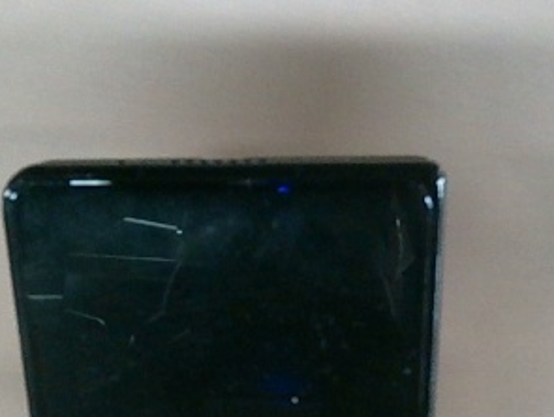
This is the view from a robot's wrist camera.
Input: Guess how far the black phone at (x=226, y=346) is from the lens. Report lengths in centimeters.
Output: 11.9
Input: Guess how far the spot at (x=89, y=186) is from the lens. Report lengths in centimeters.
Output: 11.5
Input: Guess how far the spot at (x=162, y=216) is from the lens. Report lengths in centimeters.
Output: 11.5
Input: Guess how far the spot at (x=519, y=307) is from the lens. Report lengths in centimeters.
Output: 21.3
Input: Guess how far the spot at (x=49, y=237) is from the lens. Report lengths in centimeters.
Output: 11.7
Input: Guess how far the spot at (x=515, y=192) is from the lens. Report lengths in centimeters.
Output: 20.5
